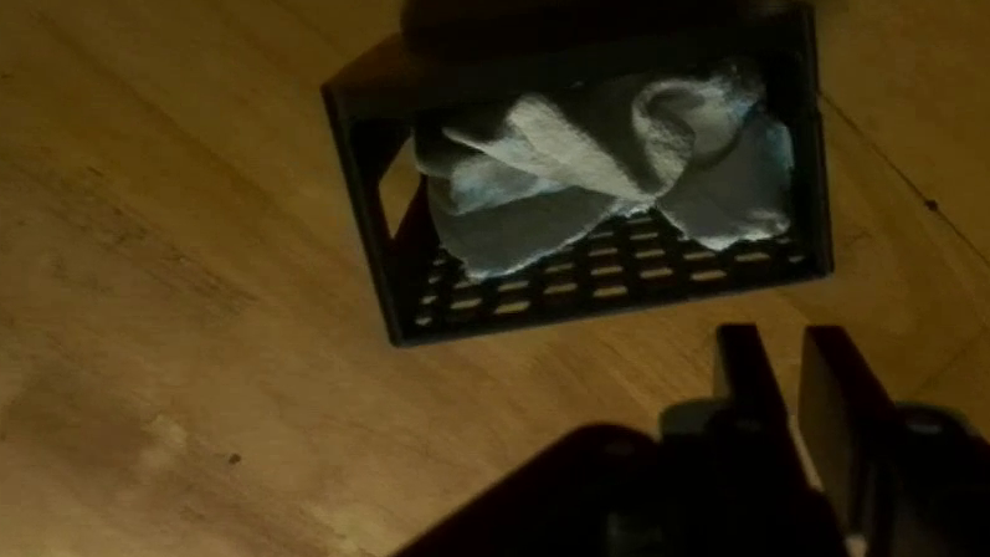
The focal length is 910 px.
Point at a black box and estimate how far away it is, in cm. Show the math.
Location: (460, 65)
Edge pixels: (351, 197), (819, 121)
Size in the image = √((819 - 351)² + (197 - 121)²) = 474 px
Physical size ≈ 13.4 cm
Depth = focal length × physical size / size in the image = 910 × 13.4 / 474 = 25.7 cm
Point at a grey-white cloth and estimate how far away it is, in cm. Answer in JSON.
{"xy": [543, 164], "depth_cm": 27.7}
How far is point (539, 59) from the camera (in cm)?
24.9
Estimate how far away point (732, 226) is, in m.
0.284
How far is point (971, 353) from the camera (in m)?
0.438
